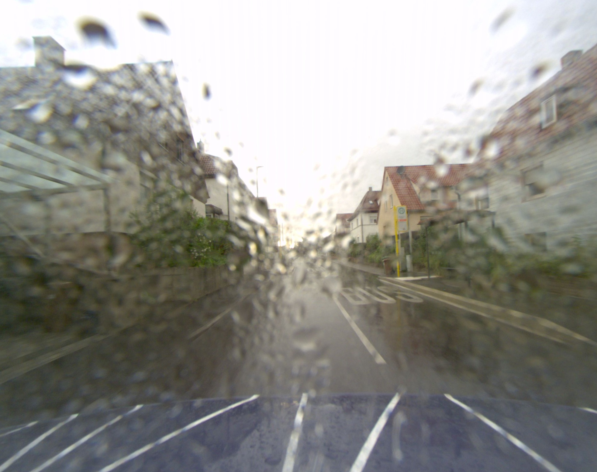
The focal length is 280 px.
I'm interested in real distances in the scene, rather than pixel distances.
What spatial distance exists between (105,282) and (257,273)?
1572cm

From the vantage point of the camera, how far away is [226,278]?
12457 mm

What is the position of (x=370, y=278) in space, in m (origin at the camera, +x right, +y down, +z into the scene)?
(7.49, 4.43, 28.19)

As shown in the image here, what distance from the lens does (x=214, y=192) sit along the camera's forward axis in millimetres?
23894

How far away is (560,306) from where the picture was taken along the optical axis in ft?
20.0

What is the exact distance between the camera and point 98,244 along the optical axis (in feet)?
27.7

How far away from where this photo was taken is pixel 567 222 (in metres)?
8.79

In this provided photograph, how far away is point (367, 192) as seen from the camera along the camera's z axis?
153ft

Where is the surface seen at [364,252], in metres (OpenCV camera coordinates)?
(8.19, 2.15, 34.21)

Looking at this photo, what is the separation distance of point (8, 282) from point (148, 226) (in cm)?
377

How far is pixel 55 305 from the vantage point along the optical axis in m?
5.17

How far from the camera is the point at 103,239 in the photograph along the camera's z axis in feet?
27.8

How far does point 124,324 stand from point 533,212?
1328 centimetres

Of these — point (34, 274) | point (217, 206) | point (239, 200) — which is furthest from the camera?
point (239, 200)

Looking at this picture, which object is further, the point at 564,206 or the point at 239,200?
the point at 239,200

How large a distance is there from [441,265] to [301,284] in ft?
22.4

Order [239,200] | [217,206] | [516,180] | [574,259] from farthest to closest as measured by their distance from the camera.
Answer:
[239,200] > [217,206] > [516,180] > [574,259]

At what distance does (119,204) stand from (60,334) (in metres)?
4.83

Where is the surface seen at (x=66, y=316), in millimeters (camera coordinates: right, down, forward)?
(-4444, 1541, 5336)

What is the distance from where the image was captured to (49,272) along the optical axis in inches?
220

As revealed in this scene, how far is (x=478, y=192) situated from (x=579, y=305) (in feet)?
28.4

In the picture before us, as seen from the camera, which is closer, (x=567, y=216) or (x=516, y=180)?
(x=567, y=216)

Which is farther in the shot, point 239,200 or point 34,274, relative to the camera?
point 239,200
